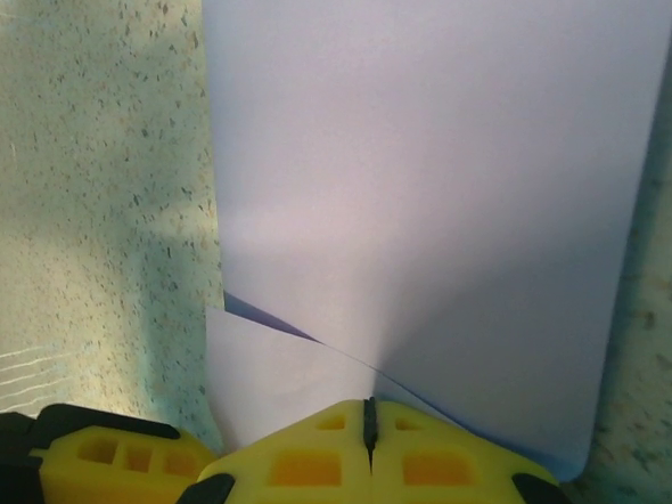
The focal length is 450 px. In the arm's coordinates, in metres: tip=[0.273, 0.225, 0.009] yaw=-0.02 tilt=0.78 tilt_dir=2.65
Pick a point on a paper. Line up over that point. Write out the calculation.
Paper: pixel (428, 146)
Spot straight below the gripper: (380, 421)
Error right in the picture: about 0.014 m
Error up in the picture: about 0.055 m
Picture right, in the arm's axes = (cos(yaw), sin(yaw)) = (cos(-0.02), sin(-0.02)) = (1.000, -0.020)
Picture up, in the arm's axes = (-sin(yaw), cos(yaw)) = (0.020, 1.000)
Move = error right * picture right + error up * picture up = 0.014 * (1.000, -0.020) + 0.055 * (0.020, 1.000) = (0.015, 0.055) m
New position = tip + move = (0.273, 0.225) + (0.015, 0.055) = (0.288, 0.280) m
Distance to move = sqrt(0.015^2 + 0.055^2) = 0.057 m
Lined up to begin with (within 0.02 m)? 0.057 >= 0.02, so no
